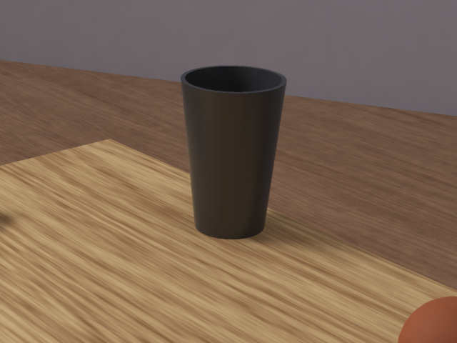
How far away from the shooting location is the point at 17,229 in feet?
2.150

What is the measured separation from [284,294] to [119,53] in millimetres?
3982

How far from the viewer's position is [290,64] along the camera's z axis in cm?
418.1

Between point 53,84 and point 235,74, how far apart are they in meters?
3.742

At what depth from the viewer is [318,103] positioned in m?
4.127

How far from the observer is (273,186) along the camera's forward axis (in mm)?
3175

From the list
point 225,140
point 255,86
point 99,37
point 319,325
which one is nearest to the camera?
point 319,325

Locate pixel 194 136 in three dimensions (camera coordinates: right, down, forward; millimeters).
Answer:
(-23, -24, 627)

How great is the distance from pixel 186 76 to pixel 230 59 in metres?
3.661

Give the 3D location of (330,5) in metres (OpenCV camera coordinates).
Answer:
(0.446, -0.727, 4.028)

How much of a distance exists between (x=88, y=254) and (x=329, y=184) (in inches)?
103.31

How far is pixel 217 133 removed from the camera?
614 millimetres

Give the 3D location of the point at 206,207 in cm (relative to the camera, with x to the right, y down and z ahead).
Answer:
(-1.6, 2.5, 64.4)

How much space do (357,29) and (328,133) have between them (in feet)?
1.870

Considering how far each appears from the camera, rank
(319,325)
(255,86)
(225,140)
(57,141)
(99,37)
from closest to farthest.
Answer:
(319,325) → (225,140) → (255,86) → (57,141) → (99,37)

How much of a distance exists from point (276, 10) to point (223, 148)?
3579mm

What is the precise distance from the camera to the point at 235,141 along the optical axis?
61.5cm

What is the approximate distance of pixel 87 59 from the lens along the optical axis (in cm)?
453.6

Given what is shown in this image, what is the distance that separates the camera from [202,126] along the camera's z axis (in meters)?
0.618

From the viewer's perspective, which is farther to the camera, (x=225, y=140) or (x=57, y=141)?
(x=57, y=141)

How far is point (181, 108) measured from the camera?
4.002 meters

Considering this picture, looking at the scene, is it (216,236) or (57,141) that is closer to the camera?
(216,236)

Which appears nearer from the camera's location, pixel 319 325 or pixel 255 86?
pixel 319 325
